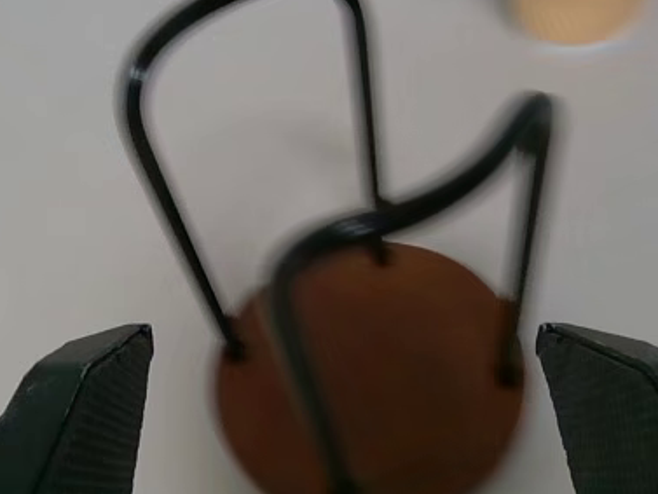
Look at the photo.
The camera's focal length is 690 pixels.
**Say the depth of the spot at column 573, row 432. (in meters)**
about 0.097 meters

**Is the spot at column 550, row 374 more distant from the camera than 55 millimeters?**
yes

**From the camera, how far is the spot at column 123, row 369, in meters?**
about 0.087 meters

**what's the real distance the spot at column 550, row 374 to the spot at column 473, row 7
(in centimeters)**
about 29.2 centimeters

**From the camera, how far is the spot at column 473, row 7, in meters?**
about 0.359 meters

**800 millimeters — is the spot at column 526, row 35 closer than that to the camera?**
yes

